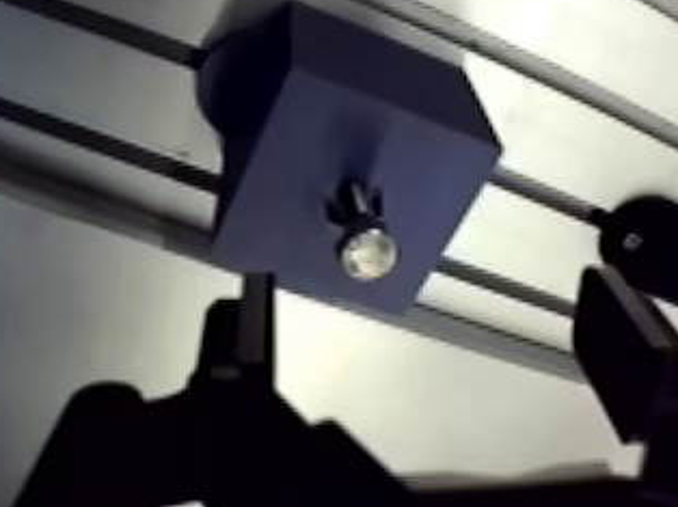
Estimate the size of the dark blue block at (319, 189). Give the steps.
Actual size ≈ 9.6 cm
Endpoints: (283, 281), (381, 36)
Size in pixels = √((381 − 283)² + (281 − 36)²) = 264 px
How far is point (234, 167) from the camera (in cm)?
29.4
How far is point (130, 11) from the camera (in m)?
0.308
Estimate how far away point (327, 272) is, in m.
0.286
